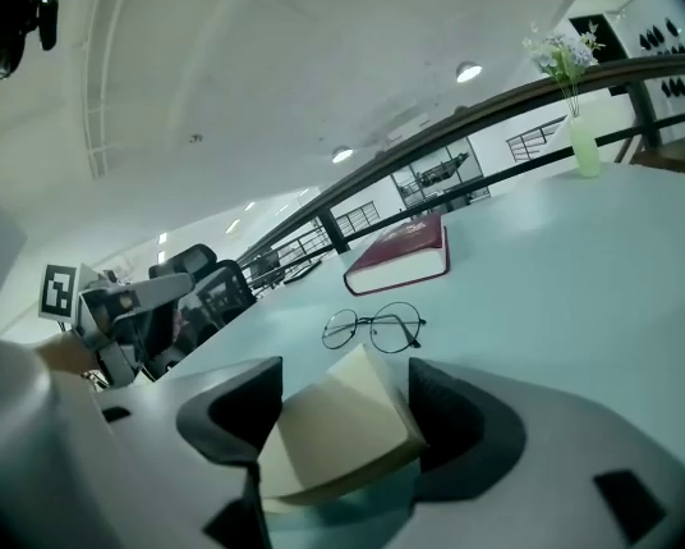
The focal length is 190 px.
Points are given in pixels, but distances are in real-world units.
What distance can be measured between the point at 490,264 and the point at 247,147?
3.96 m

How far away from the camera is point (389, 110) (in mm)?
3916

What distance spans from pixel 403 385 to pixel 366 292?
181 millimetres

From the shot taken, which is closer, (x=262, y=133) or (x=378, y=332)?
(x=378, y=332)

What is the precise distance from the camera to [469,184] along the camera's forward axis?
536 mm

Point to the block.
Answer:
(338, 428)

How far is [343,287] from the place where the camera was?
40.0 cm

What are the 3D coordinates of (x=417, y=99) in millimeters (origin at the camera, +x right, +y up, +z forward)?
(1874, 4378, 3623)

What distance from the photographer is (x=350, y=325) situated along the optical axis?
0.784ft

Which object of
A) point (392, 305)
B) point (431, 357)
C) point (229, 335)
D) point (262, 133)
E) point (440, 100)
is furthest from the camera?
point (440, 100)

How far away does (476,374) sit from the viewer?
0.10 metres

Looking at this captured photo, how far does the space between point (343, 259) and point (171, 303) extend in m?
0.54

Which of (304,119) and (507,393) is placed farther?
(304,119)

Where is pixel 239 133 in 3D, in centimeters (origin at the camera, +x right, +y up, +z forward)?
(-172.2, 232.8, 255.5)

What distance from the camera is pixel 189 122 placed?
1.82 meters

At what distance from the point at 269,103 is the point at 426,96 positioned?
12.525ft

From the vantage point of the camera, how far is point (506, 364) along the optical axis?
9.5cm

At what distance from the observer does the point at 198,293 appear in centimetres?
86.1
